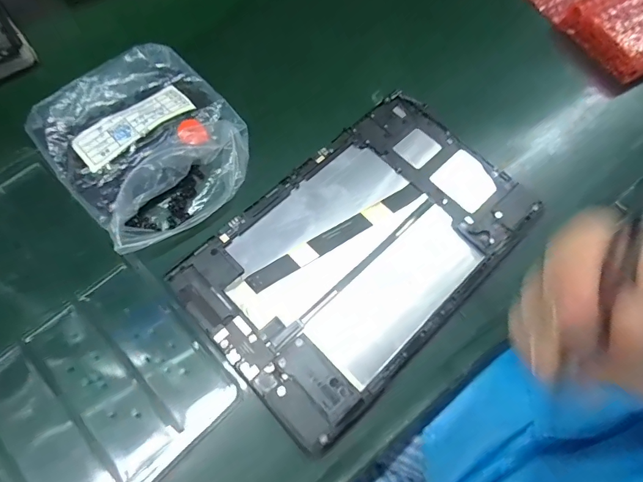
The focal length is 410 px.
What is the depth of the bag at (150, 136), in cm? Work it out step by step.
Edge pixels: (96, 68), (200, 223)
Real size: about 15.3 cm
Apparent size = sqrt((200 - 96)^2 + (223 - 68)^2) = 187 px
Depth = focal length * real size / apparent size = 410 * 15.3 / 187 = 33.5 cm
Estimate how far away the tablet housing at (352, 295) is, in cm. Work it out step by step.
Edge pixels: (237, 372), (464, 144)
Real size: about 22.9 cm
Apparent size = sqrt((464 - 237)^2 + (372 - 144)^2) = 322 px
Depth = focal length * real size / apparent size = 410 * 22.9 / 322 = 29.2 cm
